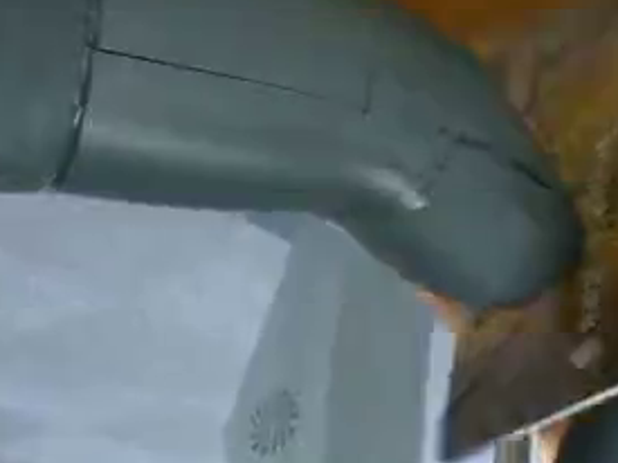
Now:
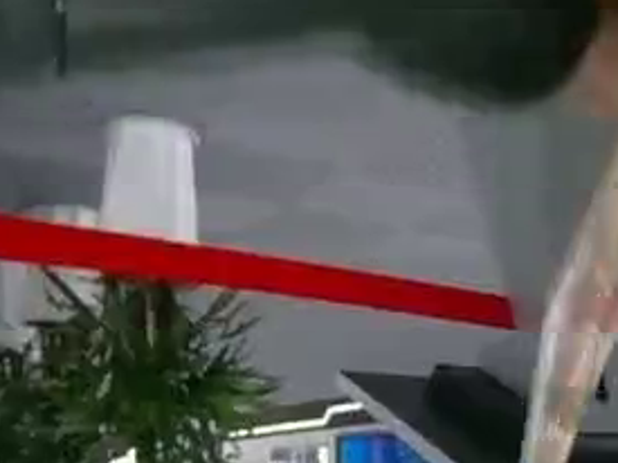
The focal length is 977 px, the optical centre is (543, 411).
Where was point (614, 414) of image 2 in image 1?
out of view
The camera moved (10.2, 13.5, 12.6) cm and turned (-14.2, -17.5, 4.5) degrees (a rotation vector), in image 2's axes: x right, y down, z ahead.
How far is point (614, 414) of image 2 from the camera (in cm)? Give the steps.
Same point in image 1: out of view, so can't triangulate
Depth by eye ≈ 110.6 cm
